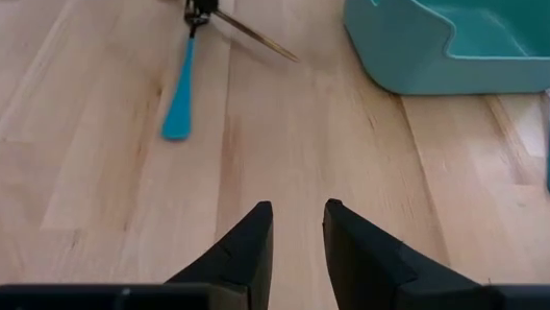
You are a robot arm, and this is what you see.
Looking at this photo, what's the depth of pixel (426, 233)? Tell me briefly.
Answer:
Estimated at 8.1 in.
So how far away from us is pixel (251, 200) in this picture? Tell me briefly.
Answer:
7.9 in or so.
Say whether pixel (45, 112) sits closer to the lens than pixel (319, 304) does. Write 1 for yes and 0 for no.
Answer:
0
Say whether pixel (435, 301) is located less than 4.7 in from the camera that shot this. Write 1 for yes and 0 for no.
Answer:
1
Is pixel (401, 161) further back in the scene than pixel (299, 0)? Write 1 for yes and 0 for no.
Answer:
0
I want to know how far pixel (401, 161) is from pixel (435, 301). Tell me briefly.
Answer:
They're about 7.8 in apart.
